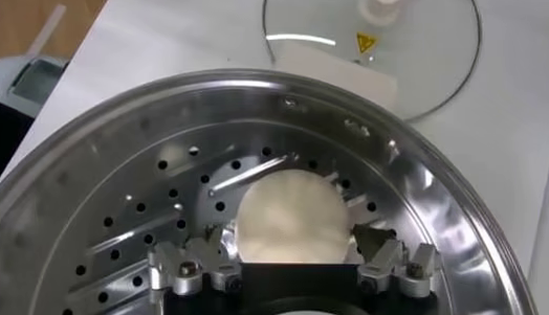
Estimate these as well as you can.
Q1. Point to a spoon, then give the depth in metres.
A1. spoon not found

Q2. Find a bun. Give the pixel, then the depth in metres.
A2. <288, 221>, 0.21 m

